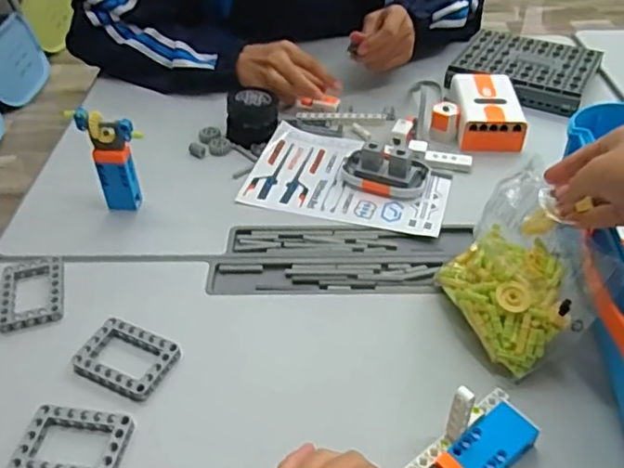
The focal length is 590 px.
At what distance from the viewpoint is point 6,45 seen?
1.842 metres

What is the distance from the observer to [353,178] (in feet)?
2.053

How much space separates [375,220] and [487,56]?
331 mm

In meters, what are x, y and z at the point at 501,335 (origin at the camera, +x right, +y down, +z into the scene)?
(0.140, 0.075, 0.437)

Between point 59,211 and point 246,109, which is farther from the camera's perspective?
point 246,109

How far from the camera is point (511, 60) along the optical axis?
765mm

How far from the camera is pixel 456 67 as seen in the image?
29.67 inches

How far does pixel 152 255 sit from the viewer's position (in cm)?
56.0

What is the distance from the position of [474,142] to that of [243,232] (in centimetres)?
28.2

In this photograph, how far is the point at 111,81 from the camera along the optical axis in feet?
2.573

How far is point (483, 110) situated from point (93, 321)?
0.457 m

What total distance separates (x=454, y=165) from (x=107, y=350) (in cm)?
39.4

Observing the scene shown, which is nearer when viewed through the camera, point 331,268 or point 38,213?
point 331,268

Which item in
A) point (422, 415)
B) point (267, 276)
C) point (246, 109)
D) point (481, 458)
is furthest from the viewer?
point (246, 109)

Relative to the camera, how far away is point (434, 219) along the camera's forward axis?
58.1 cm

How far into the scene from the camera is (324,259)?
548 mm

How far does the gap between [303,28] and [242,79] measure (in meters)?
0.184

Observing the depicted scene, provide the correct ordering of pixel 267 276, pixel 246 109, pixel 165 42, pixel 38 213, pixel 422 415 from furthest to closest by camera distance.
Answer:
pixel 165 42
pixel 246 109
pixel 38 213
pixel 267 276
pixel 422 415

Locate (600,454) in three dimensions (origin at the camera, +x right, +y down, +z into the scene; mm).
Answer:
(193, 148, 398)

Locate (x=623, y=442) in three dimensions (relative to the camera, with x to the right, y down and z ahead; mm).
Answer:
(209, 140, 400)

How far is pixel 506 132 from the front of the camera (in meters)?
0.651

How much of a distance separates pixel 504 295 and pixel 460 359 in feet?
0.203

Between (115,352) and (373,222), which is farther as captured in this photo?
(373,222)
